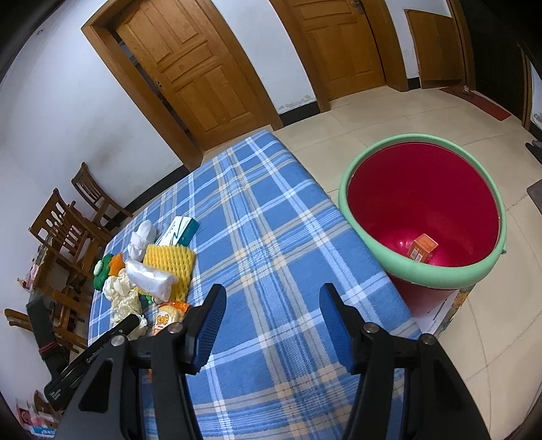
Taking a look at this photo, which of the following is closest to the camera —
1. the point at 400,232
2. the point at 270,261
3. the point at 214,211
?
the point at 270,261

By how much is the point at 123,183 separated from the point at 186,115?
39.56 inches

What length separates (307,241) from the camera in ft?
0.68

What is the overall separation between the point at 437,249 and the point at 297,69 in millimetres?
1612

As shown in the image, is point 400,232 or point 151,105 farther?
point 151,105

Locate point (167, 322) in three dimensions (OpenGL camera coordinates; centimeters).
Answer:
(-11.5, -9.7, -19.5)

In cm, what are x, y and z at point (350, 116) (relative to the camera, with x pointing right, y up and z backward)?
(61.3, 92.7, -134.9)

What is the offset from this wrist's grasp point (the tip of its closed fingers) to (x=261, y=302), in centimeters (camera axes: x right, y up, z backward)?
(-1.1, -2.7, -5.9)

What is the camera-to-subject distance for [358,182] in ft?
0.93

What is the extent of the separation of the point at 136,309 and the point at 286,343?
0.723ft

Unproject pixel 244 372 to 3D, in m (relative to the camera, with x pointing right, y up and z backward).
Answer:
(-0.024, -0.121, -0.153)

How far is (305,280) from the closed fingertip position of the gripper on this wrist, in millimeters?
61

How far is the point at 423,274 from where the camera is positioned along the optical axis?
0.14 m

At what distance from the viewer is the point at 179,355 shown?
0.06 meters

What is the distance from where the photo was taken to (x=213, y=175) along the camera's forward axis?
38.4cm

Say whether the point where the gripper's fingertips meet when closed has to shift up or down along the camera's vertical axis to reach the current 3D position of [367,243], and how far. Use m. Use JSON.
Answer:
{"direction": "up", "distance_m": 0.029}

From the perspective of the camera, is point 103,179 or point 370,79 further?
point 103,179

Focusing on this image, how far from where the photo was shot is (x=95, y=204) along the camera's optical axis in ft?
5.96

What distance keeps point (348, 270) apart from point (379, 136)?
1290 millimetres

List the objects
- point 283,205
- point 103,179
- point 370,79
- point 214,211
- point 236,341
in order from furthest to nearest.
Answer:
point 103,179 → point 370,79 → point 214,211 → point 283,205 → point 236,341

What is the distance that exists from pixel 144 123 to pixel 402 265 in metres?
2.02

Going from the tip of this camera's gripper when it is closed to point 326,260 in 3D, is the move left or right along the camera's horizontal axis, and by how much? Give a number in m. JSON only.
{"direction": "right", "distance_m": 0.049}

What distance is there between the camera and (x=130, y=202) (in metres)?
2.00

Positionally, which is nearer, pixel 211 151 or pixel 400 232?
pixel 400 232

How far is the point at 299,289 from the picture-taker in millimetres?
180

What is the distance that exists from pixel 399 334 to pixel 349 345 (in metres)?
0.09

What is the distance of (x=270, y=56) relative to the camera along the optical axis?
113.3 centimetres
